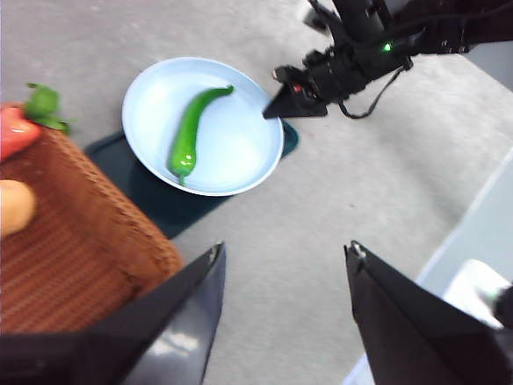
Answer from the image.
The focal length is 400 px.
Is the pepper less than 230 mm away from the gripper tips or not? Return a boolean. false
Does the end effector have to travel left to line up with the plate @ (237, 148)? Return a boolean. true
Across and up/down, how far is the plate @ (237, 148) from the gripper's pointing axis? 71 mm to the left and 90 mm down
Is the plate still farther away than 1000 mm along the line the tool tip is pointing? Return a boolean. false
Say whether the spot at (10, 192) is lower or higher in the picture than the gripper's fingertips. higher
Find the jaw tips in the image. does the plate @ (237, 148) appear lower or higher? higher
